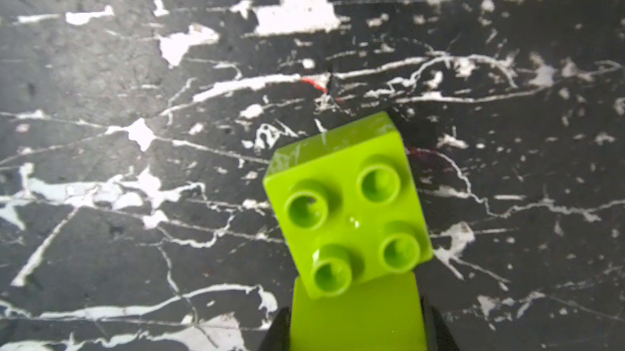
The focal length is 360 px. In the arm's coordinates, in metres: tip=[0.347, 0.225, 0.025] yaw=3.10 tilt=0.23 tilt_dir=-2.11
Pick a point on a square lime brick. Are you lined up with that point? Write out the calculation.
Square lime brick: pixel (357, 349)
Spot straight below the gripper: (364, 326)
Error right in the image ≈ -0.003 m
Error up in the image ≈ 0.012 m, after correcting for the viewing angle (in raw pixels, the point is below the landing spot)
Image right, in the arm's axes = (cos(yaw), sin(yaw)) = (cos(3.10), sin(3.10)) = (-0.999, 0.042)
Image up, in the arm's axes = (-sin(yaw), cos(yaw)) = (-0.042, -0.999)
Move = error right × image right + error up × image up = -0.003 × (-0.999, 0.042) + 0.012 × (-0.042, -0.999) = (0.002, -0.012) m
New position = tip + move = (0.347, 0.225) + (0.002, -0.012) = (0.349, 0.213) m
Length of the move = √(0.002² + (-0.012)²) = 0.012 m
Lined up (within 0.02 m)? 0.012 < 0.02, so yes
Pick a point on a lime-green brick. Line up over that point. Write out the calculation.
Lime-green brick: pixel (339, 186)
Spot straight below the gripper: (364, 326)
Error right in the image ≈ -0.007 m
Error up in the image ≈ 0.042 m
Image right, in the arm's axes = (cos(yaw), sin(yaw)) = (cos(3.10), sin(3.10)) = (-0.999, 0.042)
Image up, in the arm's axes = (-sin(yaw), cos(yaw)) = (-0.042, -0.999)
Move = error right × image right + error up × image up = -0.007 × (-0.999, 0.042) + 0.042 × (-0.042, -0.999) = (0.005, -0.042) m
New position = tip + move = (0.347, 0.225) + (0.005, -0.042) = (0.352, 0.183) m
Length of the move = √(0.005² + (-0.042)²) = 0.042 m
Lined up to begin with (within 0.02 m)? 0.042 ≥ 0.02, so no
